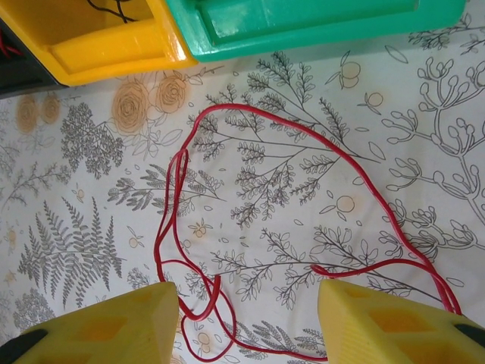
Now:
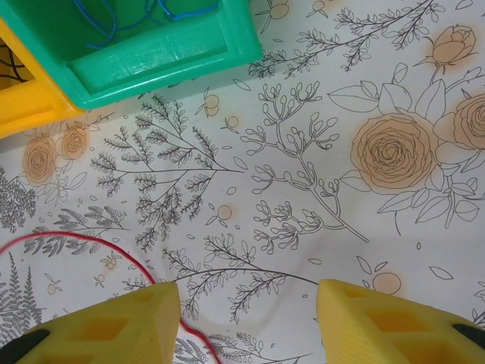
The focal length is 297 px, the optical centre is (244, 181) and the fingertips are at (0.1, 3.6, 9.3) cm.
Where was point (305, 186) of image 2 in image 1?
[461, 193]
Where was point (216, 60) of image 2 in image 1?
[394, 20]
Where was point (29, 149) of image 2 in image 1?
[120, 95]
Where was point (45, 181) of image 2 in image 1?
[135, 132]
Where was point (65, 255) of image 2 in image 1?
[150, 213]
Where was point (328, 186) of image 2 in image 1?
out of view
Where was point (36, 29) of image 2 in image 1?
out of view
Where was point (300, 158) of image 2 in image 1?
[461, 159]
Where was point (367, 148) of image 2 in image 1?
out of view
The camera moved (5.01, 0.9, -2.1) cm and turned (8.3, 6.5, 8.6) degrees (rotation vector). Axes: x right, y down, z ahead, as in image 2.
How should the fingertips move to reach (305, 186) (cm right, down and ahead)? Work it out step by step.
Match in image 1: (461, 193)
Lens distortion: small
With the camera's turn undone = (461, 193) rotated by (-8.3, -6.5, -8.6) degrees = (417, 206)
Shift in x = 417 - 305 = 112 px
Pixels from centre = 417 - 244 = 173 px
Depth = (focal length * move right - pixels from centre * move ahead) / shift = (297 * 5.01 - 173 * (-2.1)) / 112 = (1487.97 - (-363.3)) / 112 = 1851.27 / 112 = 16.5 cm
Right of the camera = (x - centre x) * depth / focal length = (305 - 244) * 16.5 / 297 = 3.4 cm
Down from the camera = (y - centre y) * depth / focal length = (186 - 181) * 16.5 / 297 = 0.3 cm
Offset = (right, down, depth) - fingertips = (3.4, 0.3, 16.5) - (0.1, 3.6, 9.3) = (3.3, -3.3, 7.2) cm
Between the fingers? no
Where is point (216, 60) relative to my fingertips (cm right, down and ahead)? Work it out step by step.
Match in image 1: (394, 20)
Lens distortion: small
With the camera's turn undone = (394, 20) rotated by (-8.3, -6.5, -8.6) degrees = (326, 62)
Shift in x = 326 - 216 = 110 px
Pixels from centre = 326 - 244 = 82 px
Depth = (focal length * move right - pixels from centre * move ahead) / shift = (297 * 5.01 - 82 * (-2.1)) / 110 = (1487.97 - (-172.2)) / 110 = 1660.17 / 110 = 15.1 cm
Right of the camera = (x - centre x) * depth / focal length = (216 - 244) * 15.1 / 297 = -1.4 cm
Down from the camera = (y - centre y) * depth / focal length = (60 - 181) * 15.1 / 297 = -6.2 cm
Offset = (right, down, depth) - fingertips = (-1.4, -6.2, 15.1) - (0.1, 3.6, 9.3) = (-1.5, -9.8, 5.8) cm
Between the fingers? no
